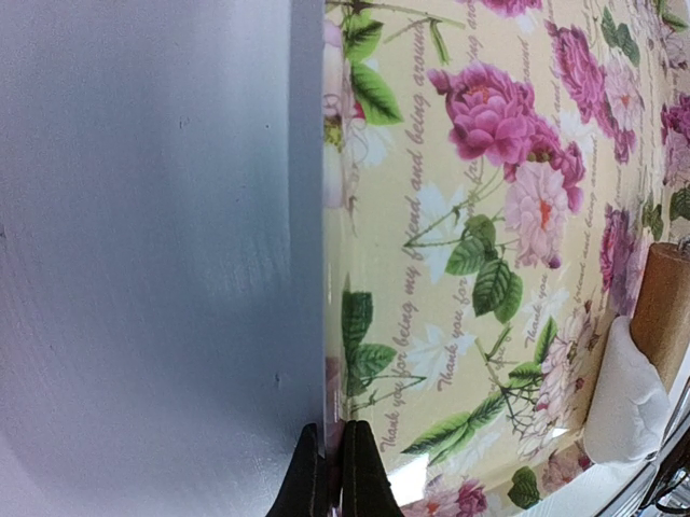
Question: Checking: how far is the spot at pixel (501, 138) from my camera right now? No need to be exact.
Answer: 9 centimeters

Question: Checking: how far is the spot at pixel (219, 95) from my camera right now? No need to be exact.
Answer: 7 centimeters

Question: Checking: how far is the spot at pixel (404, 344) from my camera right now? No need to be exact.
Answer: 10 centimeters

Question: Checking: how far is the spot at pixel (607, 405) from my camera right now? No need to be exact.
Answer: 13 centimeters

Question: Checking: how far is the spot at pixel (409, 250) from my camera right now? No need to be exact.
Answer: 9 centimeters

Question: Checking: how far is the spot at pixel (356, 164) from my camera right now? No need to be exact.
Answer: 8 centimeters

